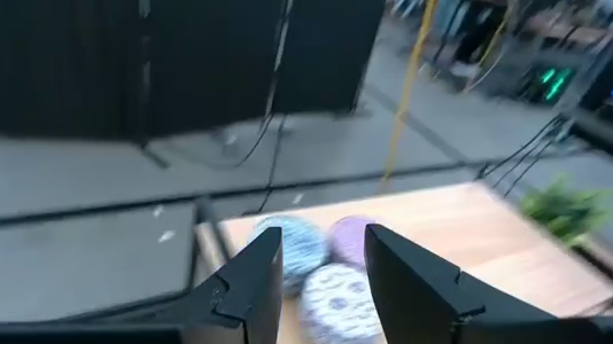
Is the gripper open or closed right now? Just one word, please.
Open
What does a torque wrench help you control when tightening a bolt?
How tightly it's turned
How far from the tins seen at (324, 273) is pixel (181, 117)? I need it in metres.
about 2.01 metres
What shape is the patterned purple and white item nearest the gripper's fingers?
Round, like a disc
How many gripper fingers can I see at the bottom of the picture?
There are two gripper fingers.
